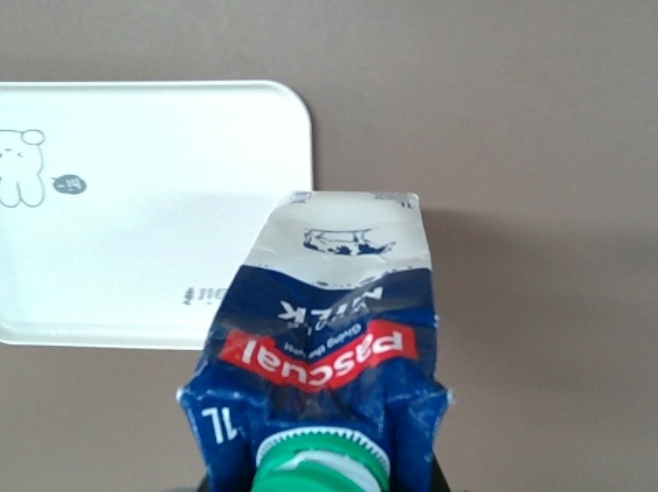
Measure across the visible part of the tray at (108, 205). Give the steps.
True span ≈ 22.7 cm
Edges: (119, 83), (120, 347)
Span in pixels = √((120 - 119)² + (347 - 83)²) = 264 px
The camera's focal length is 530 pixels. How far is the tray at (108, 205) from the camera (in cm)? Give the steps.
Distance from the camera = focal length × true span / span in pixels = 530 × 22.7 / 264 = 45.6 cm
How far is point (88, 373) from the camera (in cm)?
49.2
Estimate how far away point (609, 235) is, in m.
0.422
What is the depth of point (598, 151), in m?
0.403
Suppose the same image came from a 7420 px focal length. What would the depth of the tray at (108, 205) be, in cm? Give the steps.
Distance from the camera = focal length × true span / span in pixels = 7420 × 22.7 / 264 = 638.0 cm
